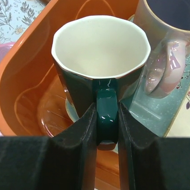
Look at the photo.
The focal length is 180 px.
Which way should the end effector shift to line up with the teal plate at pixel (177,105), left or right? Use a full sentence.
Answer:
The side of the gripper that the teal plate at pixel (177,105) is on is the right.
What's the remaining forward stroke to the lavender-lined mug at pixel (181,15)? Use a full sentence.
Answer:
Measured along the approach axis, the fingertips are short of the lavender-lined mug at pixel (181,15) by 0.110 m.
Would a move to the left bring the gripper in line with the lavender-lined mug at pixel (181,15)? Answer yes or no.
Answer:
no
